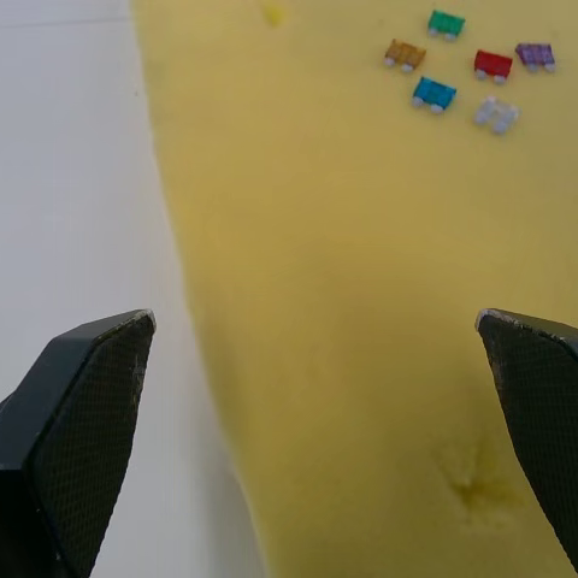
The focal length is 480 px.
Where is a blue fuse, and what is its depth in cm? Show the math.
Location: (431, 93)
Opposite edges: (416, 90), (451, 103)
Apparent span = sqrt((451 - 416)**2 + (103 - 90)**2) = 37 px
Real span ~ 1.6 cm
Distance from the camera = focal length * real span / apparent span = 480 * 1.6 / 37 = 20.8 cm
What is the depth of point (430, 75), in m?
0.232
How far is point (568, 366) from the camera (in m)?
0.071
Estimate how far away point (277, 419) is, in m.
0.111
